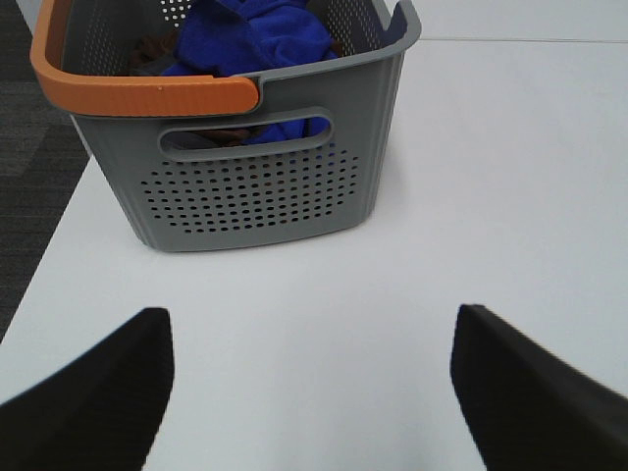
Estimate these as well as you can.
**As viewed from the wrist camera, by how much is the towel seen at (257, 40) above or below the gripper's line in centimetres? Leave out the unit. Positive means up.**
+6.2

**Tell me how the hand must move, in its own frame, to be at the orange handle seen at (138, 93). (Unit: centimetres) Leave out the unit. Use signs: + is right and up and forward.**
-10.1, +3.6, +20.0

**The towel seen at (257, 40) sits on which side of the fingers, left or right?**
left

**Compared with the jaws, is the grey perforated basket seen at (256, 187) on the left or the right?**
left

